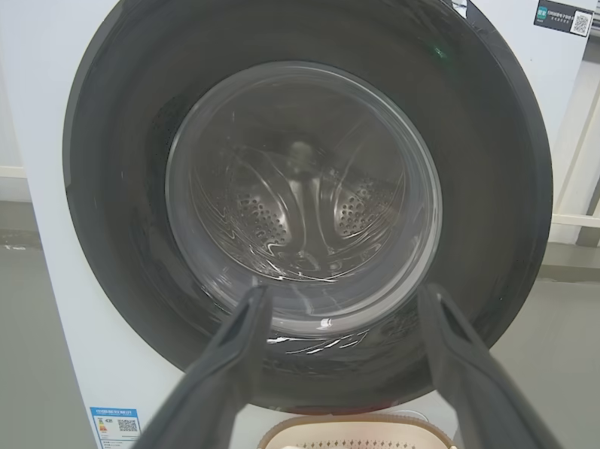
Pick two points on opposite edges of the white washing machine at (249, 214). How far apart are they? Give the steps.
Real size ≈ 53.9 cm
Opposite edges: (36, 214), (549, 214)
Size in the image = 549 - 36 = 513 px
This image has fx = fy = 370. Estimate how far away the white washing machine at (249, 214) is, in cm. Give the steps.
Distance = focal length * real size / size in the image = 370 * 53.9 / 513 = 38.9 cm
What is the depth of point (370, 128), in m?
0.41
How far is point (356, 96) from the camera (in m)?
0.38
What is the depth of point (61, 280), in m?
0.43
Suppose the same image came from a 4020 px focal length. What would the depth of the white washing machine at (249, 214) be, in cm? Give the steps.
Distance = focal length * real size / size in the image = 4020 * 53.9 / 513 = 422.4 cm
